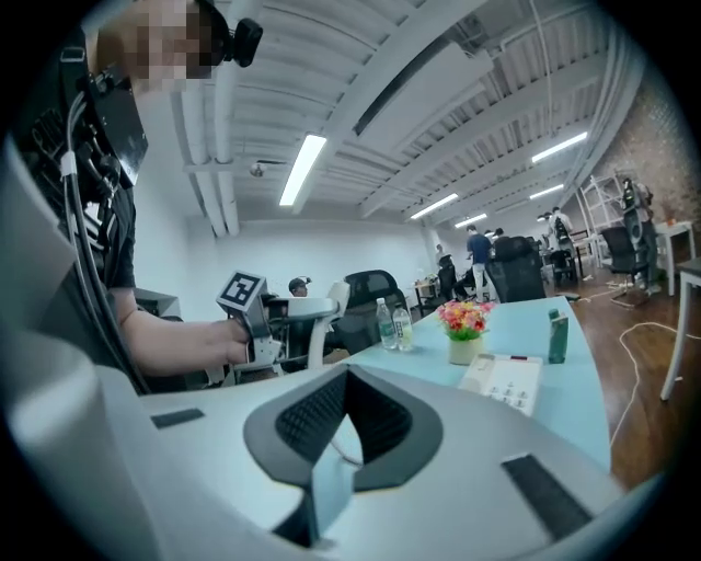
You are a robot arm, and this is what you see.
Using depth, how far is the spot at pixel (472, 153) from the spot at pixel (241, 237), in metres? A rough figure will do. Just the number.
4.56
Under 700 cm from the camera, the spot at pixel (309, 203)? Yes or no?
Yes.
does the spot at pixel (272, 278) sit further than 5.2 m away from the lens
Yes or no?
No.
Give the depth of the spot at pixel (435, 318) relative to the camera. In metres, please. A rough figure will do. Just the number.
0.93
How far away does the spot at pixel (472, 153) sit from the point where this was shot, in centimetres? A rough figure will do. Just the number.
231
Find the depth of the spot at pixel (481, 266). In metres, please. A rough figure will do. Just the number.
2.73
